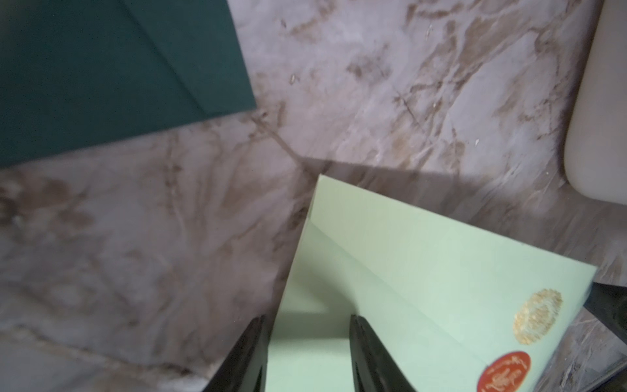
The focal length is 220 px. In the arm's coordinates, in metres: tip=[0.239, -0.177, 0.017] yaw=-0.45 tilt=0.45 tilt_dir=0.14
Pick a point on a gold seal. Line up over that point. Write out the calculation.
Gold seal: pixel (534, 319)
Spot straight below the gripper: (305, 317)
Error right in the image ≈ 0.158 m
Error up in the image ≈ -0.035 m
Image right, in the arm's axes = (cos(yaw), sin(yaw)) = (cos(-0.45), sin(-0.45)) = (0.900, -0.435)
Image up, in the arm's axes = (-sin(yaw), cos(yaw)) = (0.435, 0.900)
Move = error right · image right + error up · image up = 0.158 · (0.900, -0.435) + (-0.035) · (0.435, 0.900) = (0.127, -0.100) m
Goal = tip + move = (0.239, -0.177) + (0.127, -0.100) = (0.366, -0.277) m
Length of the move = √(0.127² + (-0.100)²) = 0.162 m
Lined up already (within 0.02 m)? 0.162 ≥ 0.02, so no
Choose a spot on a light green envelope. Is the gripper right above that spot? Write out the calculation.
Light green envelope: pixel (438, 281)
Spot straight below the gripper: (305, 317)
Error right in the image ≈ 0.071 m
Error up in the image ≈ 0.007 m
Image right, in the arm's axes = (cos(yaw), sin(yaw)) = (cos(-0.45), sin(-0.45)) = (0.900, -0.435)
Image up, in the arm's axes = (-sin(yaw), cos(yaw)) = (0.435, 0.900)
Move = error right · image right + error up · image up = 0.071 · (0.900, -0.435) + 0.007 · (0.435, 0.900) = (0.067, -0.025) m
Goal = tip + move = (0.239, -0.177) + (0.067, -0.025) = (0.306, -0.202) m
Length of the move = √(0.067² + (-0.025)²) = 0.072 m
Lined up (within 0.02 m)? 0.072 ≥ 0.02, so no
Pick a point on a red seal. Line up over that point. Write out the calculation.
Red seal: pixel (501, 377)
Spot straight below the gripper: (305, 317)
Error right in the image ≈ 0.133 m
Error up in the image ≈ -0.070 m
Image right, in the arm's axes = (cos(yaw), sin(yaw)) = (cos(-0.45), sin(-0.45)) = (0.900, -0.435)
Image up, in the arm's axes = (-sin(yaw), cos(yaw)) = (0.435, 0.900)
Move = error right · image right + error up · image up = 0.133 · (0.900, -0.435) + (-0.070) · (0.435, 0.900) = (0.089, -0.121) m
Goal = tip + move = (0.239, -0.177) + (0.089, -0.121) = (0.328, -0.298) m
Length of the move = √(0.089² + (-0.121)²) = 0.150 m
Lined up already (within 0.02 m)? 0.150 ≥ 0.02, so no
